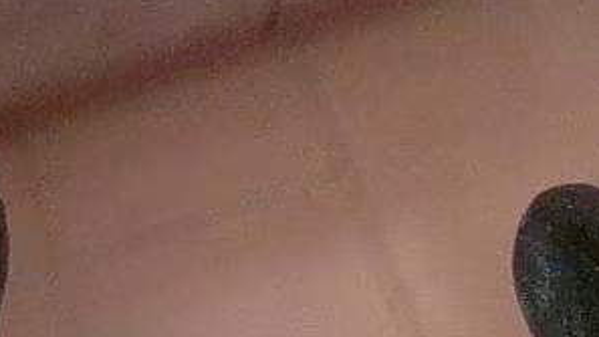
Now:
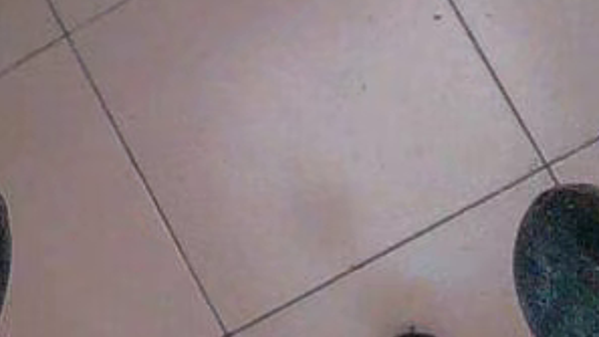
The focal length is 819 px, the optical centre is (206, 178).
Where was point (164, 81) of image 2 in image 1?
[136, 326]
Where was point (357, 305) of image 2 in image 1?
out of view
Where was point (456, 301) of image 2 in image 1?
out of view
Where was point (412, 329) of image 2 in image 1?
out of view
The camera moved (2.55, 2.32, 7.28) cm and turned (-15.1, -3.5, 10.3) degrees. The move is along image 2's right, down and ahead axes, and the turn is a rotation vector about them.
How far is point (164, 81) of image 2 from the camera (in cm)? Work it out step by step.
In image 1: (136, 326)
Lens distortion: small
Without the rotation = (136, 326) rotated by (15.1, 3.5, -10.3) degrees = (195, 115)
Disparity in y = 115 - 81 = 34 px
Pixels from centre = 115 - 178 = -63 px
Depth = (focal length * move down - pixels from centre * move ahead) / disparity = (819 * 2.32 - (-63) * 7.28) / 34 = (1900.08 - (-458.64)) / 34 = 2358.72 / 34 = 69.4 cm
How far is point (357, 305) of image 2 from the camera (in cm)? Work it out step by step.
In image 1: out of view, so can't triangulate
Depth by eye ~ 65.8 cm
